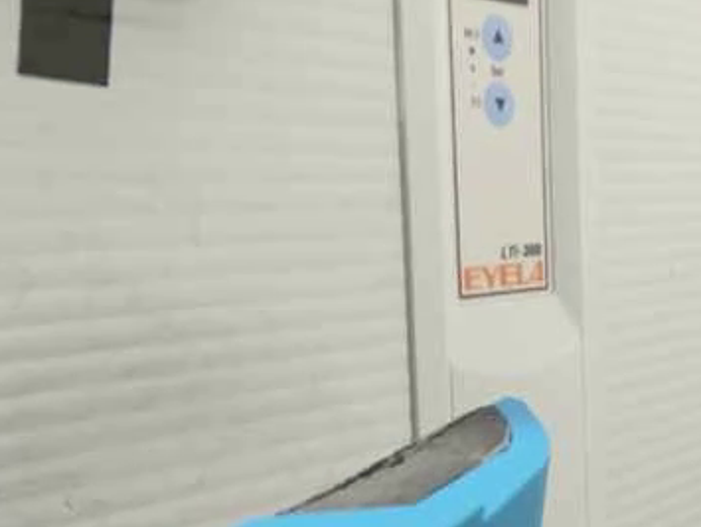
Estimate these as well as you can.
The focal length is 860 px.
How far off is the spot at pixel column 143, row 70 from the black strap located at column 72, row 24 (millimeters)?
10 mm
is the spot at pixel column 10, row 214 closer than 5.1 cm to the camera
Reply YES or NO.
NO
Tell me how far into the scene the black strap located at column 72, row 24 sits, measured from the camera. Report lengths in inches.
4.7 in
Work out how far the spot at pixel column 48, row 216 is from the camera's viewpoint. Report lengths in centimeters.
11.8 cm
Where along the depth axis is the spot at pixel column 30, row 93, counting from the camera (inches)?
4.6 in
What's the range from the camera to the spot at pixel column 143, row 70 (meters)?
0.124 m
